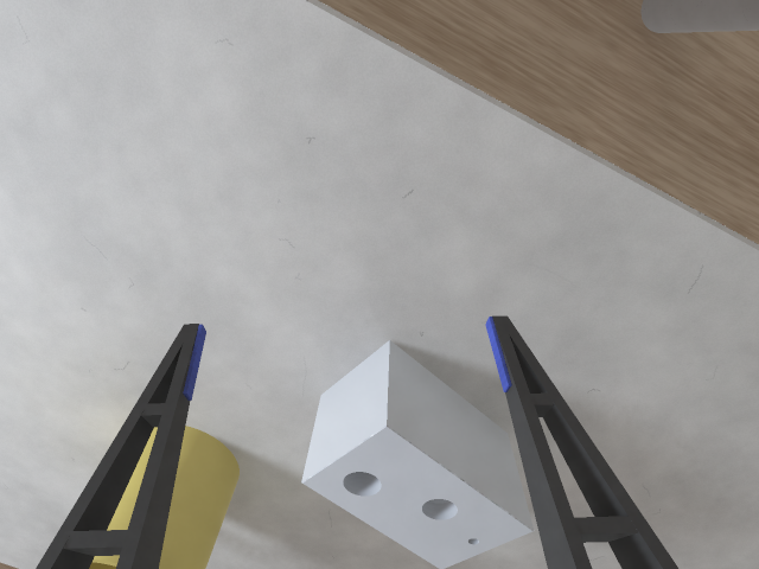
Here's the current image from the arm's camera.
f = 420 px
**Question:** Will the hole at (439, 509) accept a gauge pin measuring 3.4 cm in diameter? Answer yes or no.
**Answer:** no

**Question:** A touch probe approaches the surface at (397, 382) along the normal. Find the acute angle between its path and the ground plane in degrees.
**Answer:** 0 degrees

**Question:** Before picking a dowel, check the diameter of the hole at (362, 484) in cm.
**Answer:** 2.0 cm

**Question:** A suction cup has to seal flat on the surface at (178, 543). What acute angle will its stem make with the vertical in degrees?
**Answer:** 90 degrees

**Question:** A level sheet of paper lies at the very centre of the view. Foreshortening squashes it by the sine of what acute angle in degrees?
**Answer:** 60 degrees

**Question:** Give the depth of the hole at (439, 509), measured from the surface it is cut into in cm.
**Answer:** 1.0 cm

